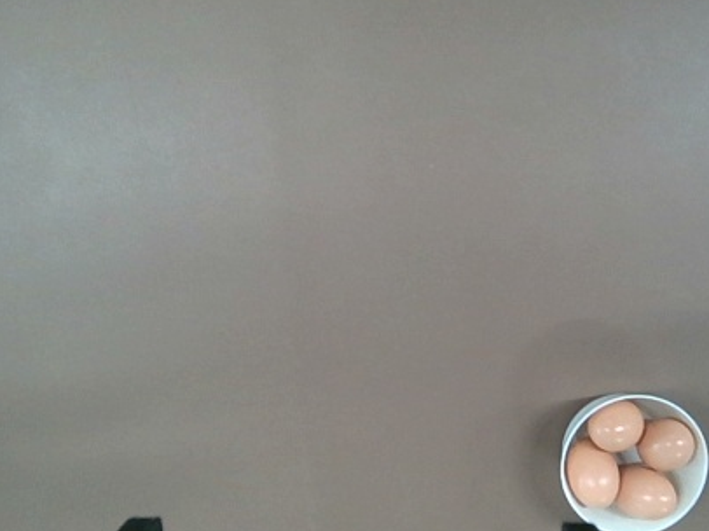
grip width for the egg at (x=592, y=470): 0.041 metres
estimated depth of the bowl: 0.557 metres
